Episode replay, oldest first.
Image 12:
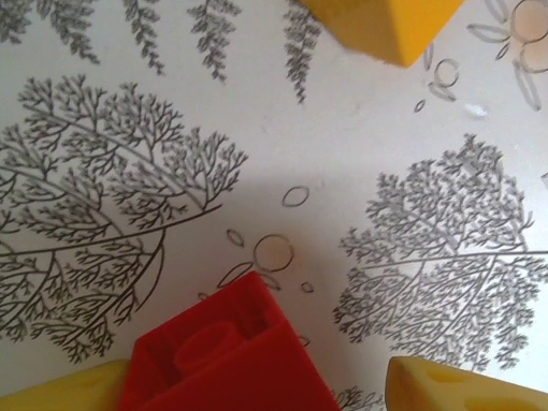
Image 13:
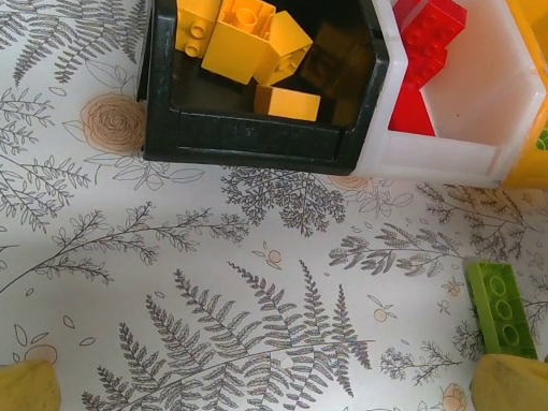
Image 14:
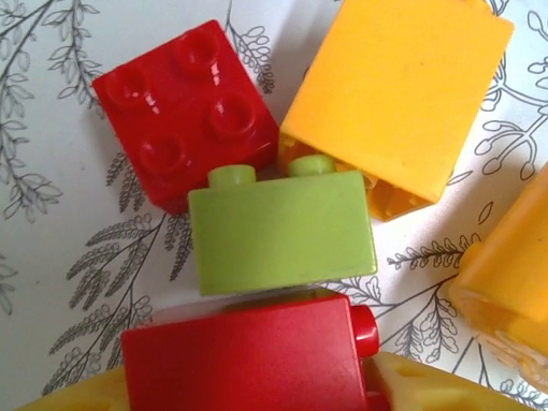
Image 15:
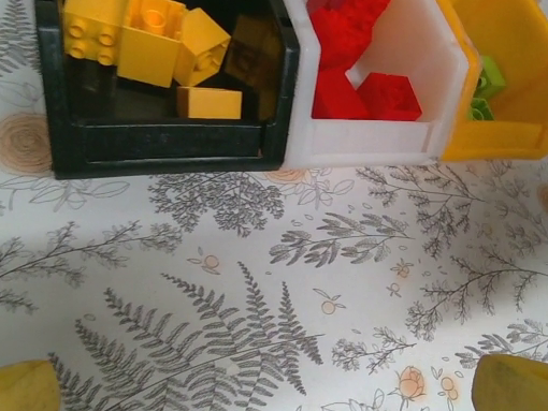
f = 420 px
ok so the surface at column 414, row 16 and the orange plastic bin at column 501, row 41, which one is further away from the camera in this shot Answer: the orange plastic bin at column 501, row 41
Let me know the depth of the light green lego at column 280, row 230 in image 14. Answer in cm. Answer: 7.4 centimetres
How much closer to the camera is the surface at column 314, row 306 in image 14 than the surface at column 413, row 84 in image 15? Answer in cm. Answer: 22.4 centimetres
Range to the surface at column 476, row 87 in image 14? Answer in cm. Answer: 7.9 centimetres
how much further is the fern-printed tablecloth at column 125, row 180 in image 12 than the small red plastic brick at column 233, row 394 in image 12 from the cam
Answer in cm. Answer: 2.3 centimetres
